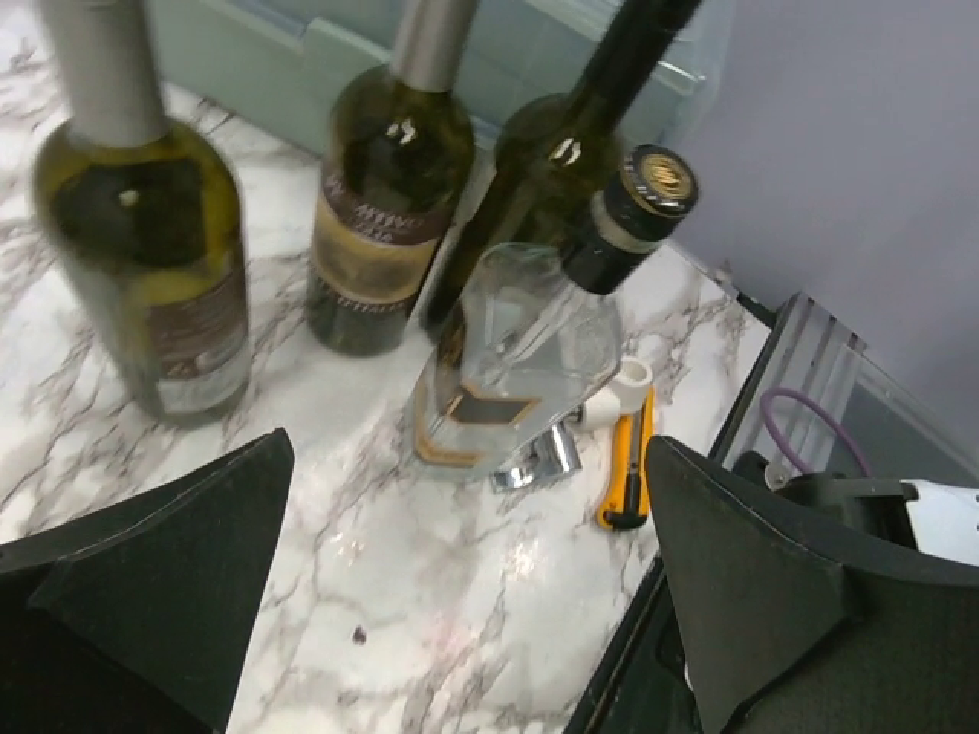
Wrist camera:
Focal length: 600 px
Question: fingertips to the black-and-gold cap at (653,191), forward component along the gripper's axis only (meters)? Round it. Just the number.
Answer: 0.09

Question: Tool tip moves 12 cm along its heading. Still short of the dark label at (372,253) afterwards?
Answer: yep

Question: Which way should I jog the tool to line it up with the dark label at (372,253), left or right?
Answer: left

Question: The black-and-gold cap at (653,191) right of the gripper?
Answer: yep

